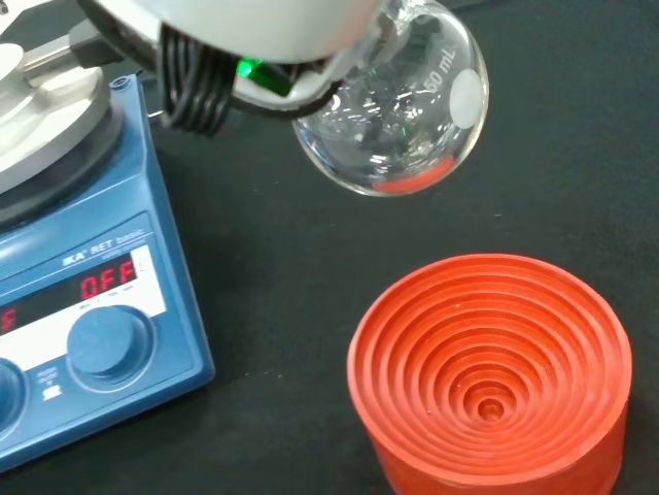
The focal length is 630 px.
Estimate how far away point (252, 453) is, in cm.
28.5
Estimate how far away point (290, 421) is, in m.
0.291
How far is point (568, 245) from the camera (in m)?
0.319
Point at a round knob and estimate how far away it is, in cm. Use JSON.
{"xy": [110, 339], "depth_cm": 28.3}
